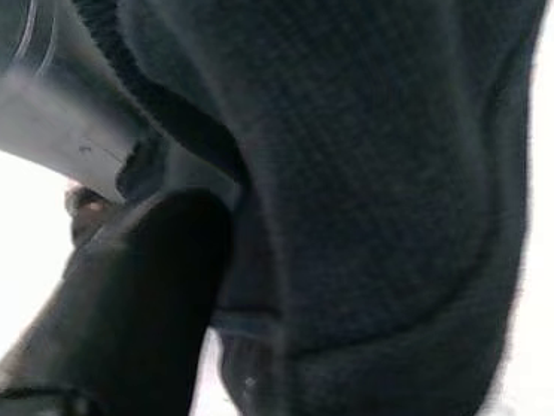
Say the depth of point (94, 248). Roughly is fine.
8 cm

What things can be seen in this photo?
Dark cloth, a black rounded part, a grey smooth part, a white background

Camera distance of point (335, 18)? Roughly is fine.
6 cm

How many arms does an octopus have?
An octopus has eight arms.

What distance separates the point at (355, 123) from the camera? Roughly is fine.
7 cm

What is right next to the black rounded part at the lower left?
Dark ribbed fabric

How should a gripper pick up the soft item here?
Pinch a fold gently and lift slowly

